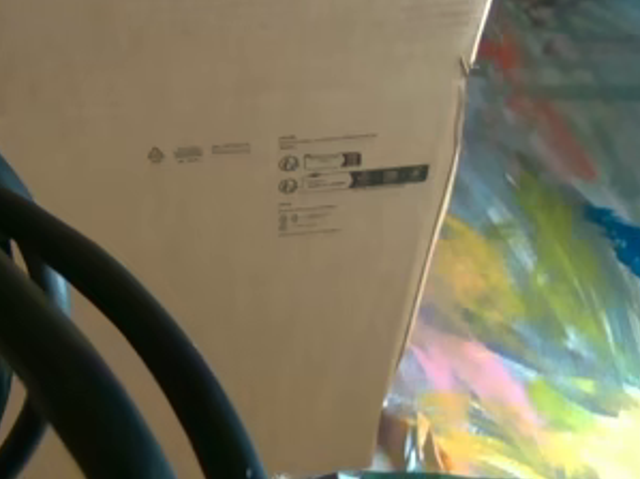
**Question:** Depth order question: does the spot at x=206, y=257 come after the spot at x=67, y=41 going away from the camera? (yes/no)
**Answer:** Yes.

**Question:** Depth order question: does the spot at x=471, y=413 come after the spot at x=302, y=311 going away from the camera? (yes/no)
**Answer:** Yes.

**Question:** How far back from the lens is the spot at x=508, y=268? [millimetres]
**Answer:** Approximately 1309 mm.

